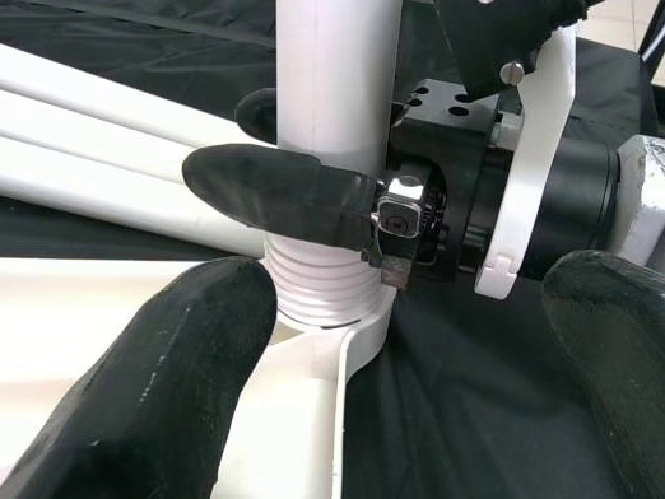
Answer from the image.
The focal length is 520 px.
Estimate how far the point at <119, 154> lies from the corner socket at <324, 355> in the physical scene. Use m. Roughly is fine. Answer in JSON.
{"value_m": 0.15}
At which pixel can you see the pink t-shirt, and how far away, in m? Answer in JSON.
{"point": null, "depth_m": null}
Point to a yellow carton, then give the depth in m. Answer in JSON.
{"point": null, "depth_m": null}
